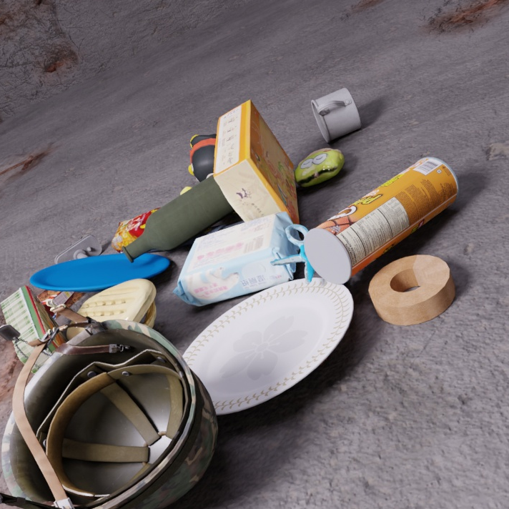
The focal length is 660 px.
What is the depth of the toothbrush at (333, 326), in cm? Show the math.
Edges: (327, 282), (321, 362)
Real size across the line of sight ~ 9.8 cm
Size in the image = sqrt((327 - 321)**2 + (362 - 282)**2) = 80 px
Distance from the camera = focal length * real size / size in the image = 660 * 9.8 / 80 = 80.9 cm
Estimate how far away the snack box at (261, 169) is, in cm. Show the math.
Edges: (228, 111), (297, 222)
Real size across the line of sight ~ 20.5 cm
Size in the image = sqrt((297 - 228)**2 + (222 - 111)**2) = 131 px
Distance from the camera = focal length * real size / size in the image = 660 * 20.5 / 131 = 103.3 cm
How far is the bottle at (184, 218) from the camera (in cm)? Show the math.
Edges: (125, 255), (222, 193)
Real size across the line of sight ~ 19.0 cm
Size in the image = sqrt((222 - 125)**2 + (255 - 193)**2) = 115 px
Distance from the camera = focal length * real size / size in the image = 660 * 19.0 / 115 = 109.0 cm
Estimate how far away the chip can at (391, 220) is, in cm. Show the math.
Edges: (312, 267), (454, 173)
Real size across the line of sight ~ 21.6 cm
Size in the image = sqrt((454 - 312)**2 + (267 - 173)**2) = 170 px
Distance from the camera = focal length * real size / size in the image = 660 * 21.6 / 170 = 83.9 cm
